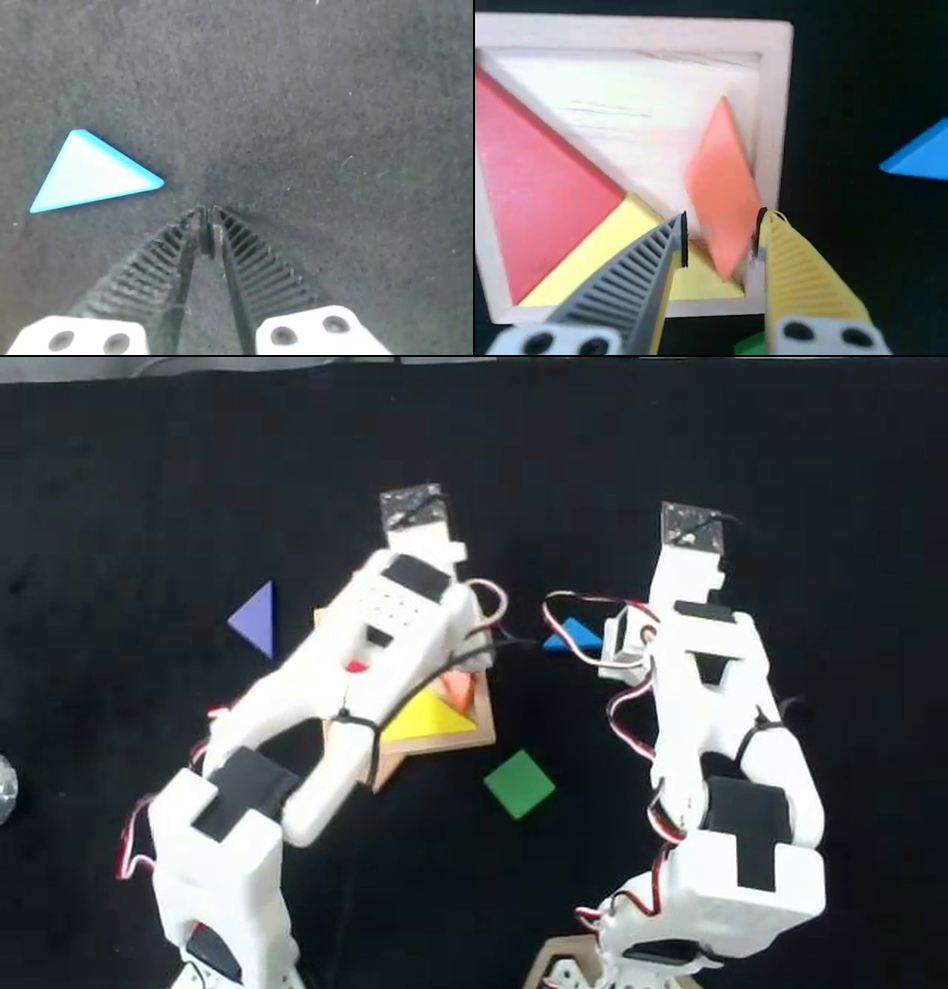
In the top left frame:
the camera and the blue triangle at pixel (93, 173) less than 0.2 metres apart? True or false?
True.
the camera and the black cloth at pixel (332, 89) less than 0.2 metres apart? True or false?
True.
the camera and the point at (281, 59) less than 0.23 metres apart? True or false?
True.
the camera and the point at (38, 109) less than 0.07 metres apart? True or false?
False.
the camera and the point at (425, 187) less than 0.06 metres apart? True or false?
False.
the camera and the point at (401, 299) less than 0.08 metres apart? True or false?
False.
